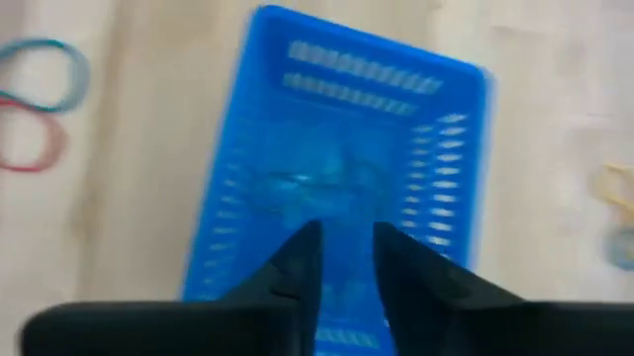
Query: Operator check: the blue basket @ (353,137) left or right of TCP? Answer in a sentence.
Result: To center on the blue basket @ (353,137), the arm must translate right.
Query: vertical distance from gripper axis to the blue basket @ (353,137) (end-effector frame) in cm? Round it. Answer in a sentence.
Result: In the gripper frame, the vertical correction needed to align with the blue basket @ (353,137) is 1 centimeter up.
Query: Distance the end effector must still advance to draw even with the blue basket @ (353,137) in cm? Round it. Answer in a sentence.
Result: The axial distance from the jaws to the blue basket @ (353,137) is 9 centimeters.
